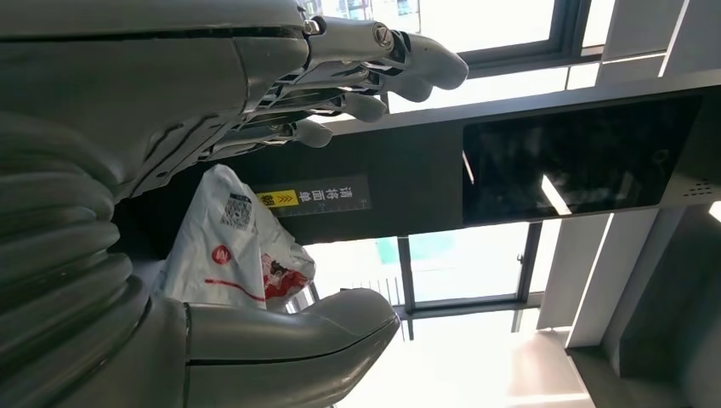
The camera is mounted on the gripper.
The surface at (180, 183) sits 388 mm from the camera.
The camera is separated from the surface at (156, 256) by 444 mm.
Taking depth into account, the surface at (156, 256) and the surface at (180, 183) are 117 mm apart.
